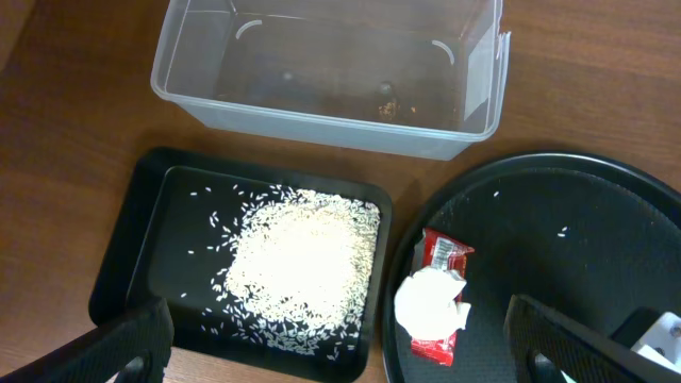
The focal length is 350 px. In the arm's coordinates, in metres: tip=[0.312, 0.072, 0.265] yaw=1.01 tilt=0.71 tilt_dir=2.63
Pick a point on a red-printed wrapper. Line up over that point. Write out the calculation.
Red-printed wrapper: at (441, 251)
Where the gripper would land: (350, 290)
Gap right in the image: about 0.086 m
Gap up in the image: about 0.036 m
Image right, in the arm's axes = (cos(yaw), sin(yaw)) = (cos(1.01), sin(1.01)) = (0.532, 0.847)
Image up, in the arm's axes = (-sin(yaw), cos(yaw)) = (-0.847, 0.532)
Move = gap right * image right + gap up * image up = 0.086 * (0.532, 0.847) + 0.036 * (-0.847, 0.532) = (0.015, 0.092) m
Goal = tip + move = (0.312, 0.072) + (0.015, 0.092) = (0.327, 0.164) m
Length of the move = sqrt(0.015^2 + 0.092^2) = 0.093 m
Lined up before moving (within 0.02 m)? 0.093 >= 0.02, so no
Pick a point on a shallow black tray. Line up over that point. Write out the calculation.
Shallow black tray: at (150, 267)
Where the gripper would land: (350, 290)
Gap right in the image: about -0.217 m
Gap up in the image: about 0.021 m
Image right, in the arm's axes = (cos(yaw), sin(yaw)) = (cos(1.01), sin(1.01)) = (0.532, 0.847)
Image up, in the arm's axes = (-sin(yaw), cos(yaw)) = (-0.847, 0.532)
Move = gap right * image right + gap up * image up = -0.217 * (0.532, 0.847) + 0.021 * (-0.847, 0.532) = (-0.133, -0.173) m
Goal = tip + move = (0.312, 0.072) + (-0.133, -0.173) = (0.179, -0.101) m
Length of the move = sqrt((-0.133)^2 + (-0.173)^2) = 0.218 m
Lined up before moving (within 0.02 m)? 0.218 >= 0.02, so no
